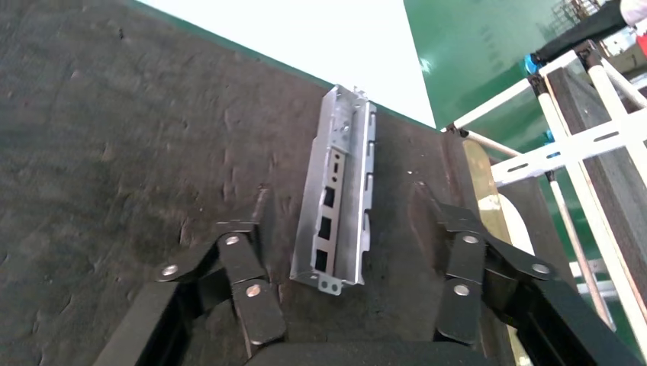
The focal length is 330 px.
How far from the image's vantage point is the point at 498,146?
1.208 m

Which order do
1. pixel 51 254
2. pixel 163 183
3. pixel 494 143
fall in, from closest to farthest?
pixel 51 254 < pixel 163 183 < pixel 494 143

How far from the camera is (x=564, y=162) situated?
0.388 metres

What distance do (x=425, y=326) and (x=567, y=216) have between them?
1.605 metres

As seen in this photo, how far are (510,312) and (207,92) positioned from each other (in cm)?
17.2

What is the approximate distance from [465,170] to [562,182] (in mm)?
1516

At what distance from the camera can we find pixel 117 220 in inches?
5.24

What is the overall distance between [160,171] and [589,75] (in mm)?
988

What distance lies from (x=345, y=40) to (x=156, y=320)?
42.0cm

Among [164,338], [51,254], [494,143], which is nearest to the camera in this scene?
[164,338]

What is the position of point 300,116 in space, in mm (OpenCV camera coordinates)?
(-15, -46, 218)

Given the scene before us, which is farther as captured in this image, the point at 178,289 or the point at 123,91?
the point at 123,91

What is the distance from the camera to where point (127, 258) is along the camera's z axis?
13.0 centimetres

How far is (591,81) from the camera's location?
2.739 feet

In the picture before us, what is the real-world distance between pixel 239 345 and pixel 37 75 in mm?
142

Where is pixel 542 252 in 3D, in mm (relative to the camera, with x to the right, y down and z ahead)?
(794, 241, 1201)

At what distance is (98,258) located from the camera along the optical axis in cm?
12.4

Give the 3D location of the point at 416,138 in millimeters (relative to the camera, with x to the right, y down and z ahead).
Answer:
(80, -42, 288)

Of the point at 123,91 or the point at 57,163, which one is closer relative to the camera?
the point at 57,163

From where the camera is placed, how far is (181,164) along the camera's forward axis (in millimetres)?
158

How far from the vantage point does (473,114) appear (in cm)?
104.5

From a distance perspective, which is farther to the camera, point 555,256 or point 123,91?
point 555,256

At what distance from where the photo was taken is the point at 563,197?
4.833ft
